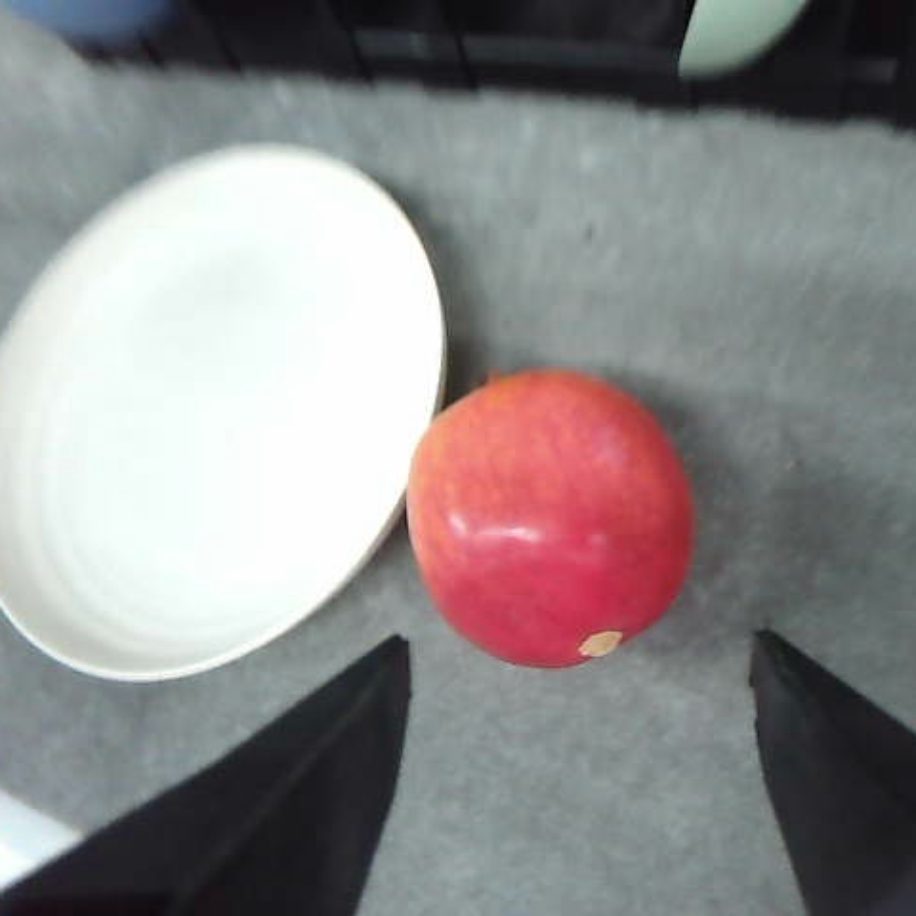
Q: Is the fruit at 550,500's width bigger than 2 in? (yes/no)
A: yes
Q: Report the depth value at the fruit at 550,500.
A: 20.3 cm
